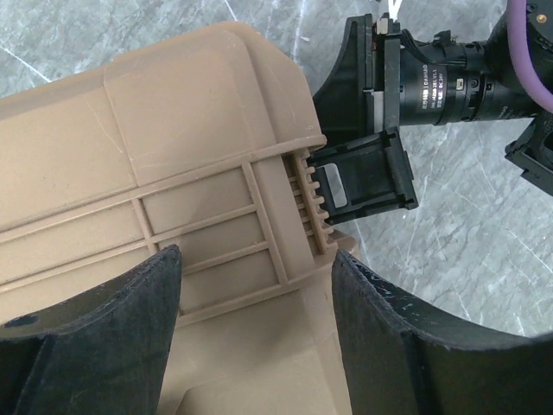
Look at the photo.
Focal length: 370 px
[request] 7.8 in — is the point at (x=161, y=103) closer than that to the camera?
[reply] Yes
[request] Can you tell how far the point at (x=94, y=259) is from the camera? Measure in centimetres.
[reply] Around 15 cm
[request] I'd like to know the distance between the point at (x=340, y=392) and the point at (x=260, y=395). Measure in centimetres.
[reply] Around 3 cm
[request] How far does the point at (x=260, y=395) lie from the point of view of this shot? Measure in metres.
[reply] Around 0.16 m
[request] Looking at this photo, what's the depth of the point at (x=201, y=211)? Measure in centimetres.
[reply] Around 15 cm
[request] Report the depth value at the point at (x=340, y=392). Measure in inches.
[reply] Around 6 in
